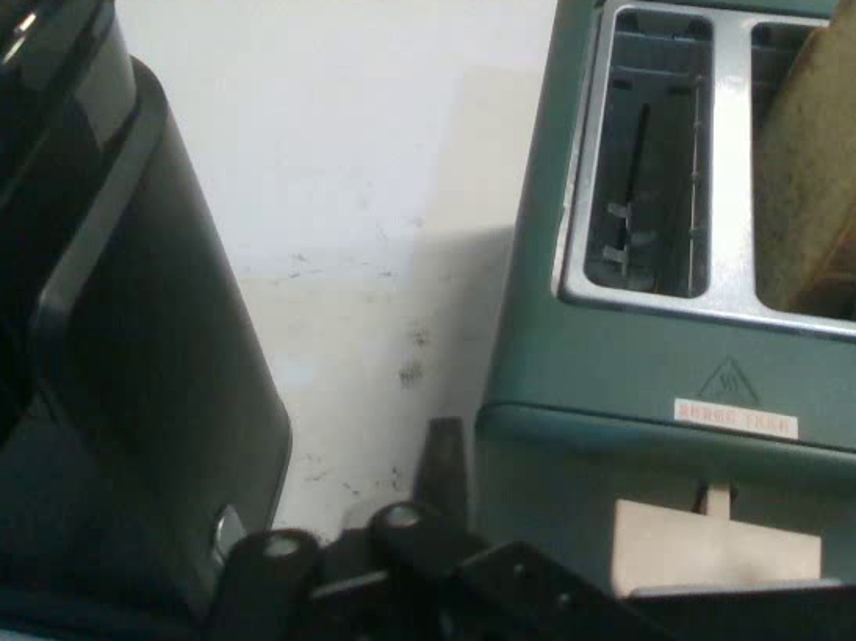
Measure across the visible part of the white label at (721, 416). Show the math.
Physical size ≈ 3.0 cm
Edges: (673, 408), (797, 429)
Size in the image = √((797 − 673)² + (429 − 408)²) = 126 px
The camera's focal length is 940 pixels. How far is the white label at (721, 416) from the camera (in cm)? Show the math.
Distance from the camera = focal length × physical size / size in the image = 940 × 3.0 / 126 = 22.4 cm
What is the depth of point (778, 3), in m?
0.35
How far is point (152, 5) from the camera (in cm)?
60.8
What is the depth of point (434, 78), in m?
0.57
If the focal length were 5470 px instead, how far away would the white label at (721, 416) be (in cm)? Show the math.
Distance from the camera = focal length × physical size / size in the image = 5470 × 3.0 / 126 = 130.2 cm
